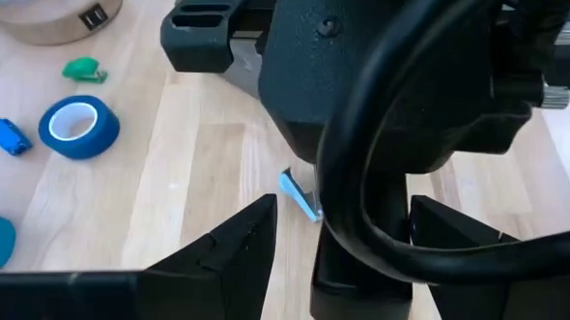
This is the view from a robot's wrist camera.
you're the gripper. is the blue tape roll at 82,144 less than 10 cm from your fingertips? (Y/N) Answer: N.
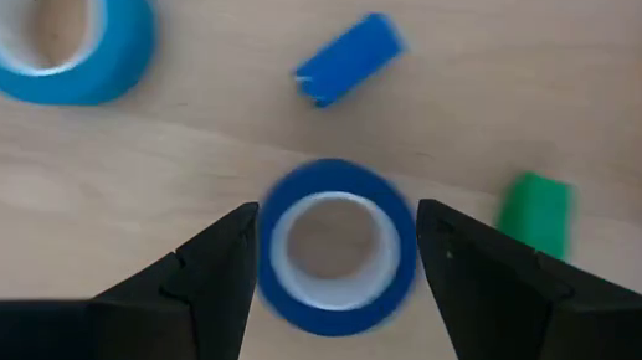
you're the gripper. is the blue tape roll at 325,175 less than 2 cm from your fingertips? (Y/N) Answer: N.
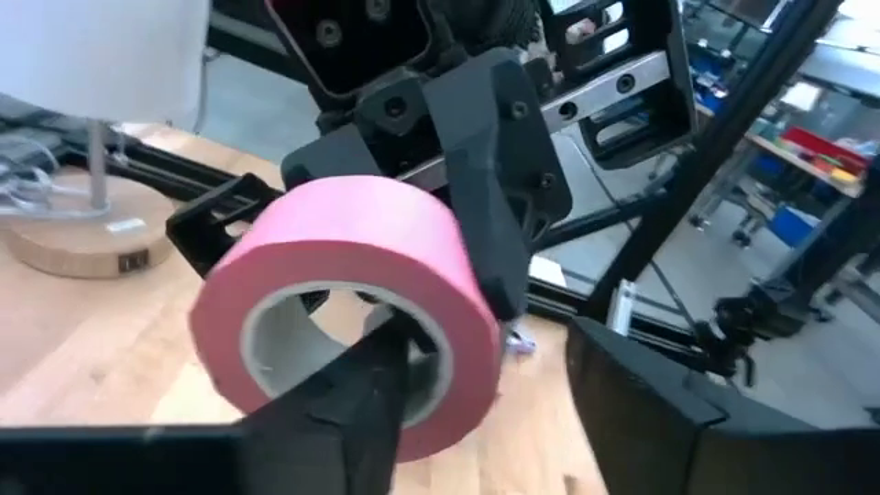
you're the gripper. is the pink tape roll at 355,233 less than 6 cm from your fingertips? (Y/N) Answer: Y.
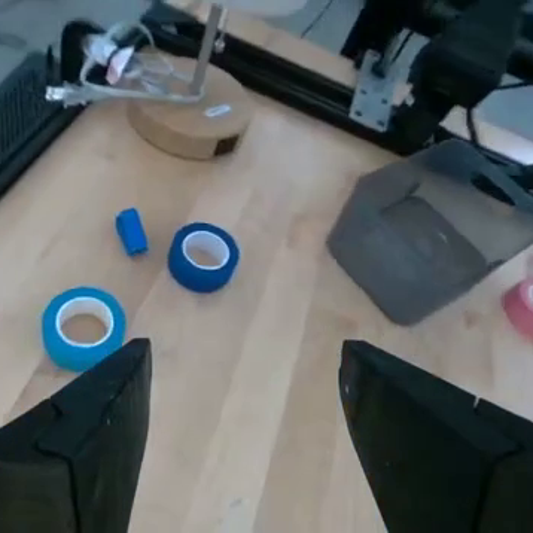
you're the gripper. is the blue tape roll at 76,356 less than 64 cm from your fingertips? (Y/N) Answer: Y.
